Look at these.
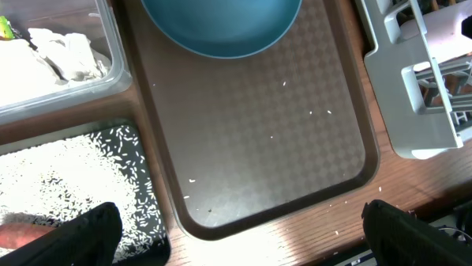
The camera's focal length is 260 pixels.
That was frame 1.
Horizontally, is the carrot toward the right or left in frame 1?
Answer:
left
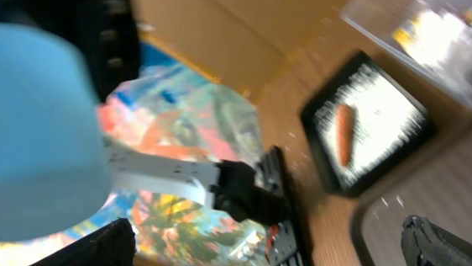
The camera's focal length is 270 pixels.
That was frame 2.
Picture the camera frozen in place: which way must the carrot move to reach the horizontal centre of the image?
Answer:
left
